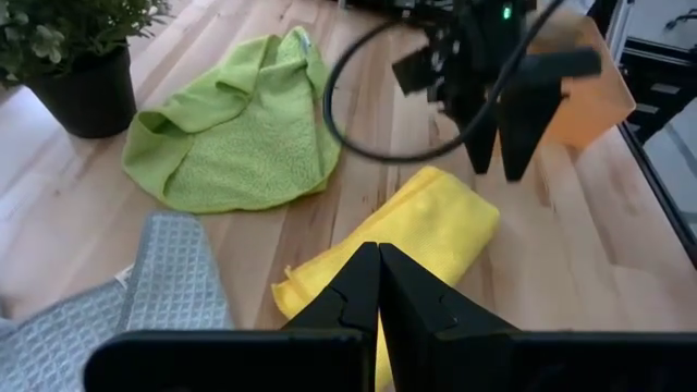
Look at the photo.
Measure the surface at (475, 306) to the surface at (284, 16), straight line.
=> 557 mm.
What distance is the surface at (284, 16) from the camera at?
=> 524 mm.
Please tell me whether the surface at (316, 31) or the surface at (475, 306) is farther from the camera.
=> The surface at (316, 31).
